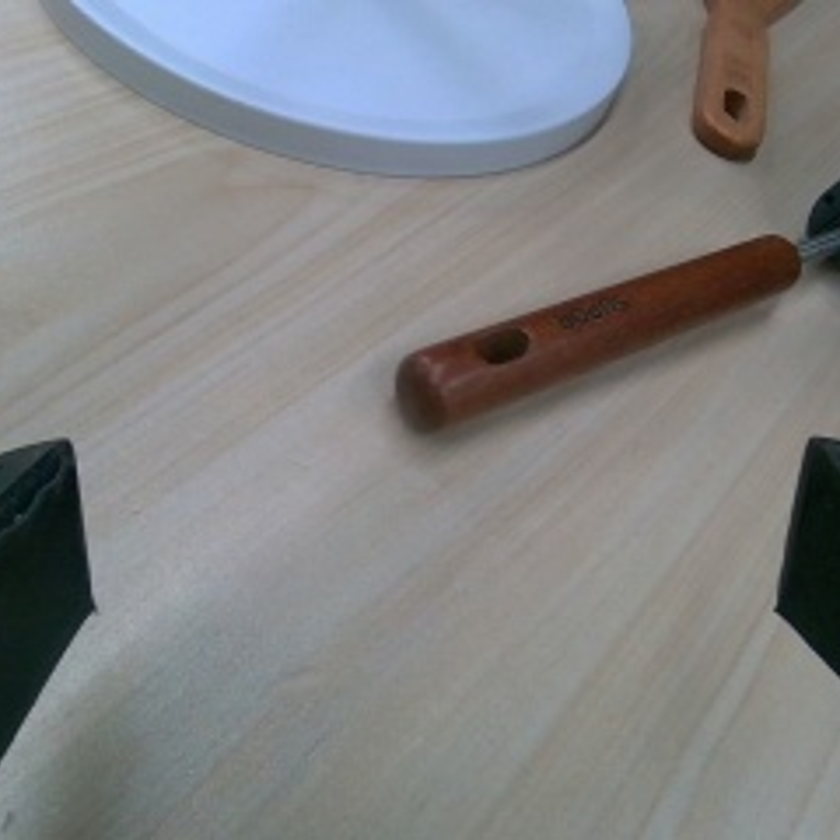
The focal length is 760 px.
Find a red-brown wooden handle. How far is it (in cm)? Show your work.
Position in the image: (593, 327)
Edge pixels: (588, 294), (610, 360)
Size in the image = sqrt((610 - 588)^2 + (360 - 294)^2) = 70 px
Real size: about 1.6 cm
Depth = focal length * real size / size in the image = 760 * 1.6 / 70 = 17.4 cm
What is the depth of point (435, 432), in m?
0.168
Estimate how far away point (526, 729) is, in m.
0.139
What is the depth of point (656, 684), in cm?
14.9
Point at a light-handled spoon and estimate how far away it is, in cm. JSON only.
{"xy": [729, 82], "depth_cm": 26.9}
